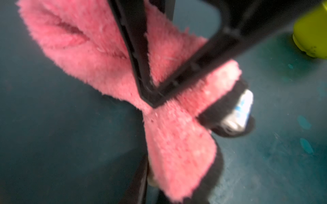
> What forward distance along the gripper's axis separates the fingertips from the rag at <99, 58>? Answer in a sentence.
Along the gripper's pointing direction, the rag at <99, 58> lies ahead of the fingertips by 1.4 cm.
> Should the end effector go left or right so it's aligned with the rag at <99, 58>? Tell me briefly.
The rag at <99, 58> is positioned to the gripper's left.
